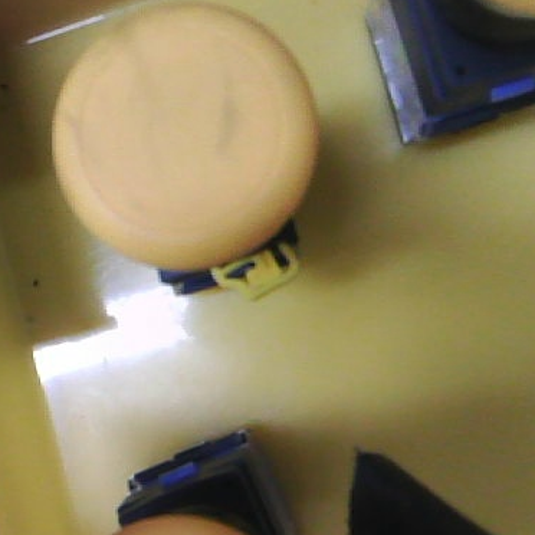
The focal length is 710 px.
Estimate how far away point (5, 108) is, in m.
0.182
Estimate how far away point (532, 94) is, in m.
0.141
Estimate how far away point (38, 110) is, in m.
0.181
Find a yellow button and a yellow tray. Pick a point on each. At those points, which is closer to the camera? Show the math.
Yellow button: pixel (187, 137), depth ≈ 10.4 cm
Yellow tray: pixel (449, 332), depth ≈ 16.9 cm
Comparison: 10.4 < 16.9
Answer: yellow button
